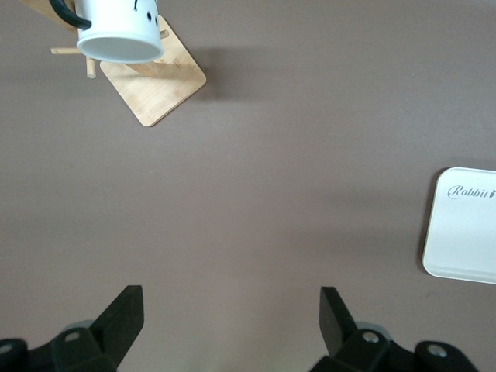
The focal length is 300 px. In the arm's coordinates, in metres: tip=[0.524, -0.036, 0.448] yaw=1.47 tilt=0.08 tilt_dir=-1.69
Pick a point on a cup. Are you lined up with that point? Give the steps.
Cup: pixel (118, 30)
Spot straight below the gripper: (262, 200)
Error right in the image: about -0.127 m
Error up in the image: about 0.207 m
Image right, in the arm's axes = (cos(yaw), sin(yaw)) = (cos(1.47), sin(1.47)) = (0.101, 0.995)
Image up, in the arm's axes = (-sin(yaw), cos(yaw)) = (-0.995, 0.101)
Move = error right * image right + error up * image up = -0.127 * (0.101, 0.995) + 0.207 * (-0.995, 0.101) = (-0.219, -0.105) m
Goal = tip + move = (0.524, -0.036) + (-0.219, -0.105) = (0.305, -0.141) m
Length of the move = sqrt((-0.219)^2 + (-0.105)^2) = 0.243 m
Lined up (within 0.02 m)? 0.243 >= 0.02, so no
